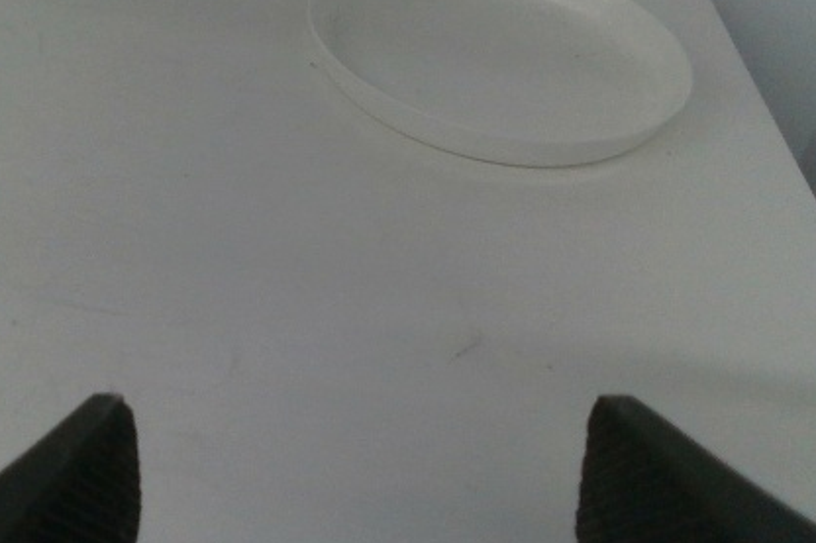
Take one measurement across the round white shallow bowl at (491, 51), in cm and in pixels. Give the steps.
Real size ≈ 18.0 cm
Opposite edges: (309, 10), (684, 103)
Size in the image = √((684 - 309)² + (103 - 10)²) = 386 px
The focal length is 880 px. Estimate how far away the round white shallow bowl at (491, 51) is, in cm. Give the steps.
Depth = focal length · real size / size in the image = 880 · 18.0 / 386 = 41.0 cm
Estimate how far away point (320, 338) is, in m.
0.285
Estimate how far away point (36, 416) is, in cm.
24.9
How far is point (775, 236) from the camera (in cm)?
35.4
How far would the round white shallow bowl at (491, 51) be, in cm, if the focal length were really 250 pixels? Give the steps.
Depth = focal length · real size / size in the image = 250 · 18.0 / 386 = 11.7 cm
